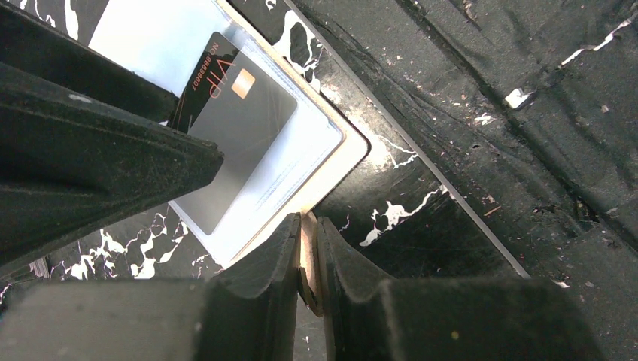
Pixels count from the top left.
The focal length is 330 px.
Question: Is the separation between the black card and the tool tip below 14 centimeters? (yes/no)
Answer: Yes.

